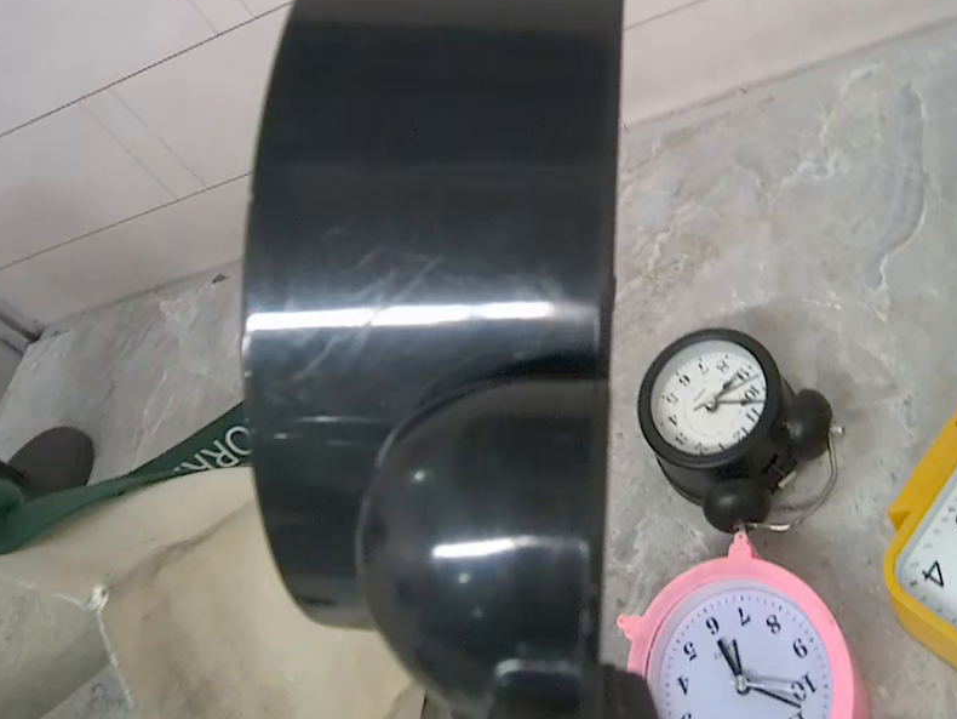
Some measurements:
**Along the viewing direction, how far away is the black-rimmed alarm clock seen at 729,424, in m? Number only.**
0.447

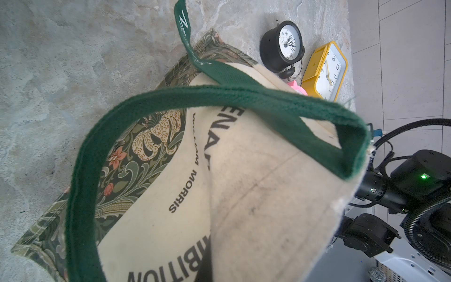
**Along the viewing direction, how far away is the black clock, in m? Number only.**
0.362

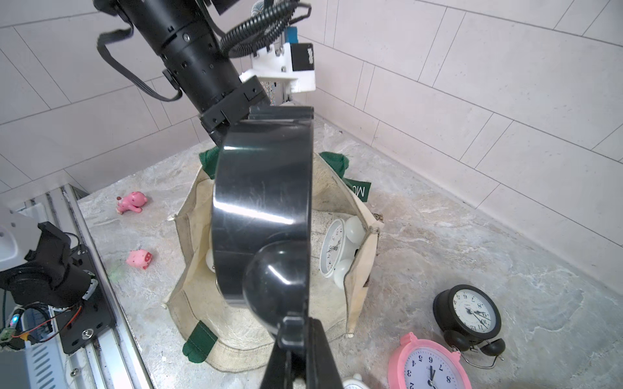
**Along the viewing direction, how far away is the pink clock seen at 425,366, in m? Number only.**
0.333

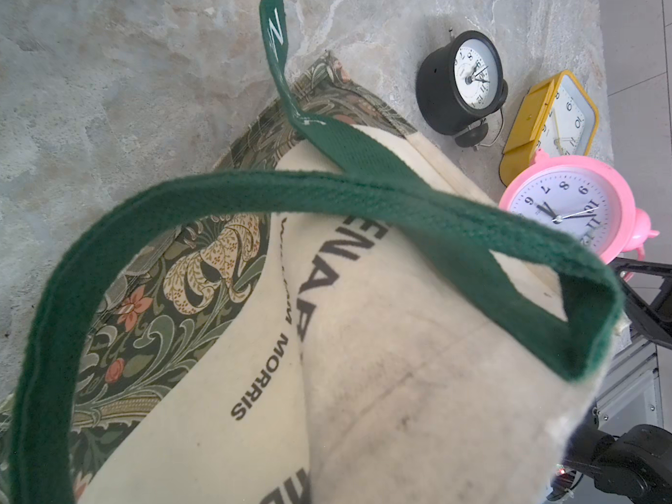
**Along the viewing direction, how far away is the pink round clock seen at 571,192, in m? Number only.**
0.329

